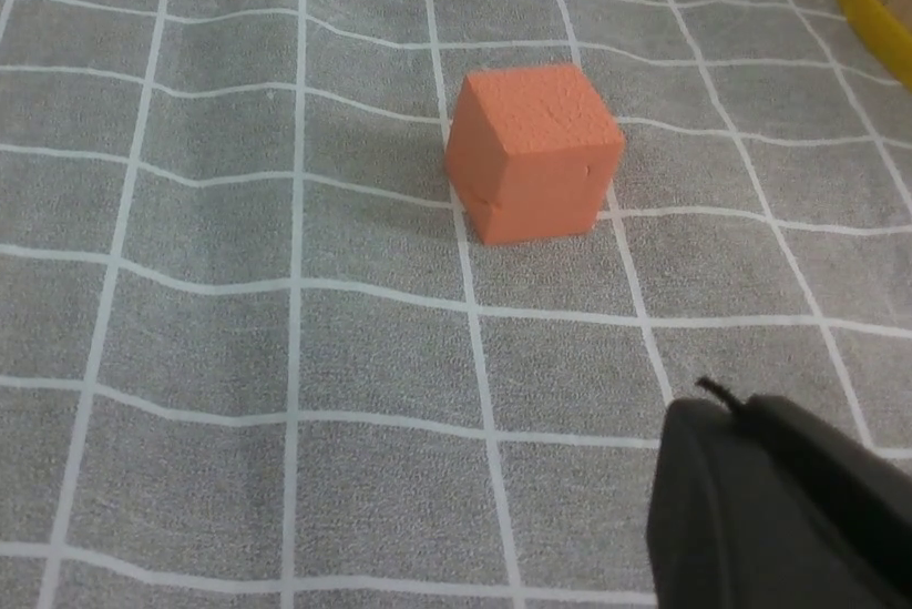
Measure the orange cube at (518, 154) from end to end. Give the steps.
Physical size ≈ 5.3 cm
Endpoints: (444, 161), (624, 146)
Size in the image = √((624 − 444)² + (161 − 146)²) = 181 px
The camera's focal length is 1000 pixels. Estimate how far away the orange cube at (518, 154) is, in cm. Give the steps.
Depth = focal length × physical size / size in the image = 1000 × 5.3 / 181 = 29.3 cm
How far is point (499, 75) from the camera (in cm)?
28.7
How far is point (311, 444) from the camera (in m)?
0.230
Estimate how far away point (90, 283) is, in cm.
25.5
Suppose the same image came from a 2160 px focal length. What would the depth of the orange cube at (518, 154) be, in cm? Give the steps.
Depth = focal length × physical size / size in the image = 2160 × 5.3 / 181 = 63.2 cm
